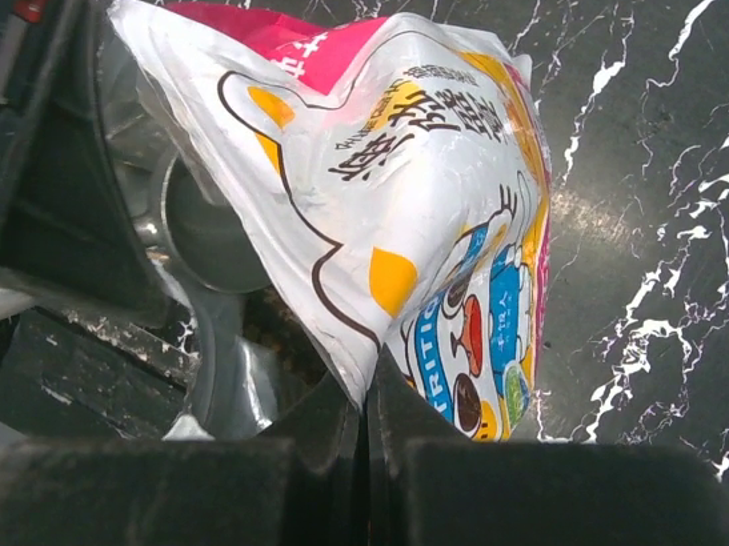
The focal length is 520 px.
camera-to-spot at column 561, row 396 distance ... 17 inches
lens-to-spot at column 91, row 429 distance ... 19 inches
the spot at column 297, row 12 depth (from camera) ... 16 inches
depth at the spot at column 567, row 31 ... 15 inches
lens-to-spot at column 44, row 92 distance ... 6 inches
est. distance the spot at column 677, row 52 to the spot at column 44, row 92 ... 16 inches
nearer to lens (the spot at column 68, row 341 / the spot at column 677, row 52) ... the spot at column 677, row 52
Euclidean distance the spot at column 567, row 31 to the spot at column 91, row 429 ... 21 inches
